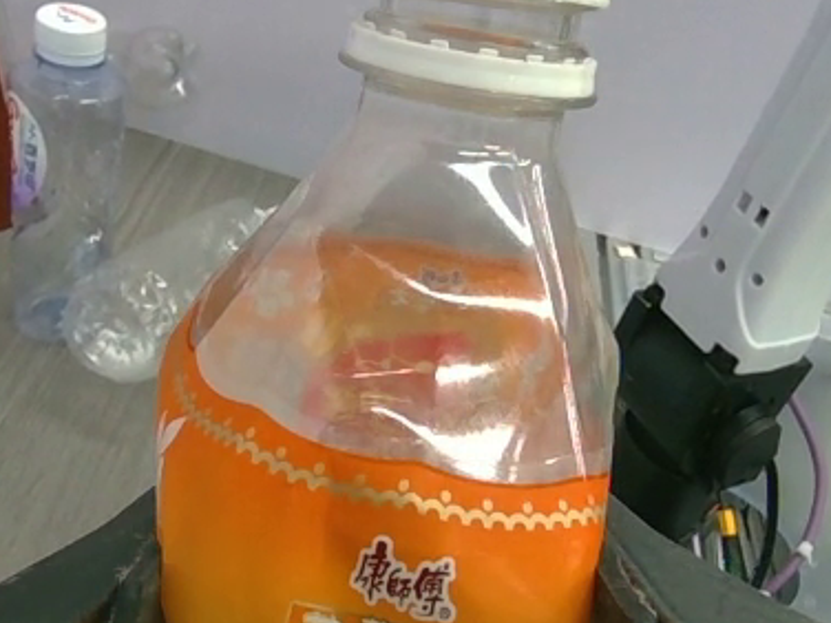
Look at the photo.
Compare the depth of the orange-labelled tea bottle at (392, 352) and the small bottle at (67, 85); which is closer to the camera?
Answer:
The orange-labelled tea bottle is closer.
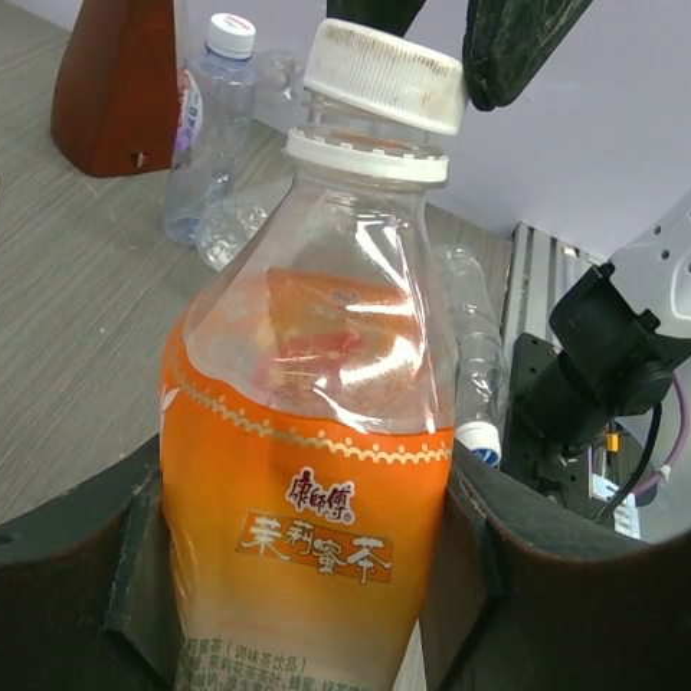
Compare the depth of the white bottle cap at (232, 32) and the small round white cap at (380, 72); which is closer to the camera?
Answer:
The small round white cap is closer.
